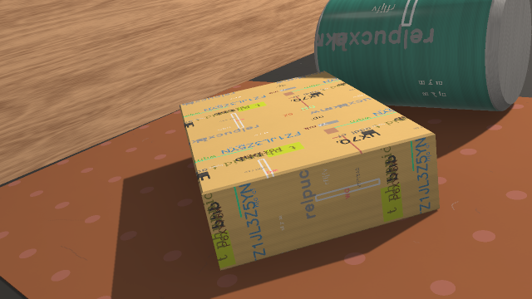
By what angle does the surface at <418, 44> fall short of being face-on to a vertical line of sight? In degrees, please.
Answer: 75
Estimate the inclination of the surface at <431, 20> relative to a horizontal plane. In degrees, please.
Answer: 55
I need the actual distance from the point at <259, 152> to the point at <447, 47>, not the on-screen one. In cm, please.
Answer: 13
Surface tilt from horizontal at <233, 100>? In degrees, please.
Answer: 0
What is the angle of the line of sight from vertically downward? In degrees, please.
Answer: 68
